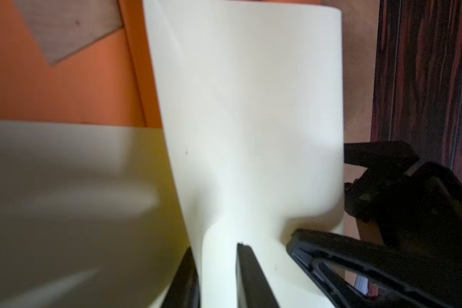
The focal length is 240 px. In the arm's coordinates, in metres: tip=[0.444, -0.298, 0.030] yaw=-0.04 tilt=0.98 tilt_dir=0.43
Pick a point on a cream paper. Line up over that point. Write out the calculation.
Cream paper: pixel (245, 109)
Spot straight below the gripper: (214, 256)
Error right in the picture ≈ 0.017 m
Error up in the picture ≈ 0.055 m
Picture right, in the arm's axes = (cos(yaw), sin(yaw)) = (cos(-0.04), sin(-0.04)) = (0.999, -0.040)
Picture up, in the arm's axes = (-sin(yaw), cos(yaw)) = (0.040, 0.999)
Move = error right * picture right + error up * picture up = 0.017 * (0.999, -0.040) + 0.055 * (0.040, 0.999) = (0.019, 0.054) m
New position = tip + move = (0.444, -0.298) + (0.019, 0.054) = (0.463, -0.244) m
Distance to move = sqrt(0.019^2 + 0.054^2) = 0.057 m
Lined up to begin with (within 0.02 m)? 0.057 >= 0.02, so no
